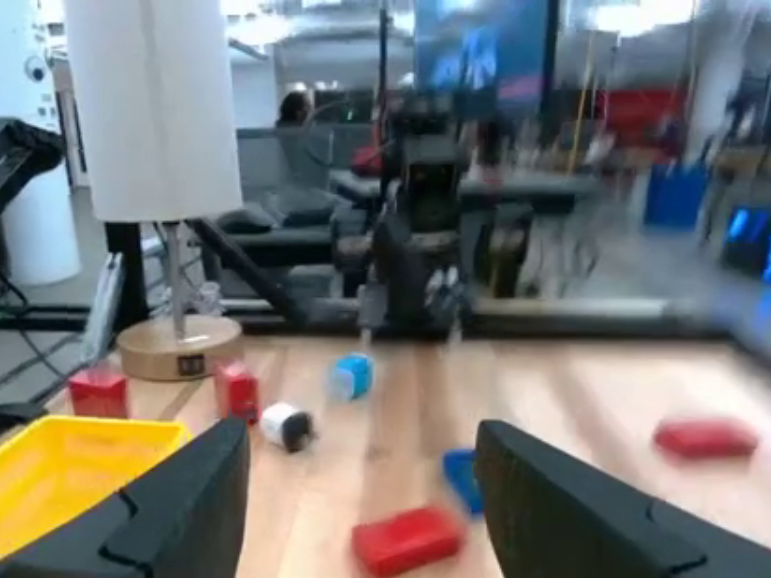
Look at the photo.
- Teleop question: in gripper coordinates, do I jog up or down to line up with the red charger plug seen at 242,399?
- In the end effector's frame, pointing straight at the red charger plug seen at 242,399 requires the gripper to move down.
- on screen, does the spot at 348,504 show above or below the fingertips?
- In the photo, the spot at 348,504 is below the fingertips.
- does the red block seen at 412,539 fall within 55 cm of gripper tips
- yes
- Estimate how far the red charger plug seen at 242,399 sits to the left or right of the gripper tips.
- Roughly 6.8 cm left for the red charger plug seen at 242,399.
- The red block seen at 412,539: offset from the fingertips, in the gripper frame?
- The fingertips will meet the red block seen at 412,539 after a gripper-frame move of 5.3 cm right, 18.5 cm down and 20.5 cm forward.
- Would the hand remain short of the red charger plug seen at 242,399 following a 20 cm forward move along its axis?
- yes
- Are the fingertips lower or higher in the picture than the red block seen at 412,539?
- The fingertips are higher in the picture.
